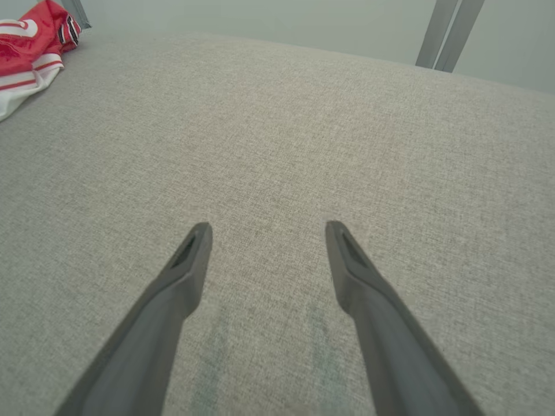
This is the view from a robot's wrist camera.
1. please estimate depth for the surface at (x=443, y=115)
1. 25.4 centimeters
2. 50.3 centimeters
1.
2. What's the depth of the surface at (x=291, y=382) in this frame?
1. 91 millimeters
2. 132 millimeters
2.
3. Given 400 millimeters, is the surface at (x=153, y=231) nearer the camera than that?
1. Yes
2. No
1.
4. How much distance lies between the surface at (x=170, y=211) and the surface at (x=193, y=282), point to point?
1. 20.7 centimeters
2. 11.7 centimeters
2.
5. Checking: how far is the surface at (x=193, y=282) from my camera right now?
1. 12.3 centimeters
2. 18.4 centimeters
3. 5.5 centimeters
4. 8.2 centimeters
4.
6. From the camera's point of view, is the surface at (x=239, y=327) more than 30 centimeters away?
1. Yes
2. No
2.
